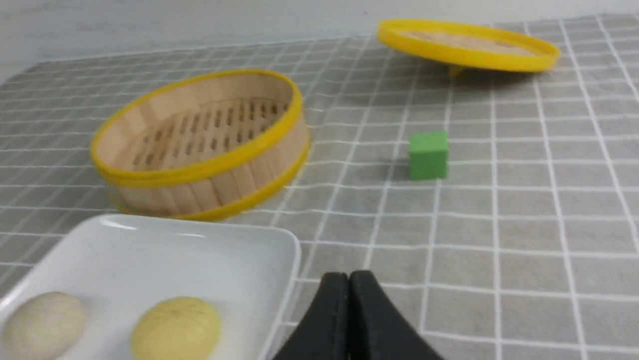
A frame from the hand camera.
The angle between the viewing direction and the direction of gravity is 55°.
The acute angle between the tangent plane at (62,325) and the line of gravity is 22°.
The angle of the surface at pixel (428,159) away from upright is 1°.
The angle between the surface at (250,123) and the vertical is 85°.
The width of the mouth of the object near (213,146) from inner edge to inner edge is 22 centimetres.
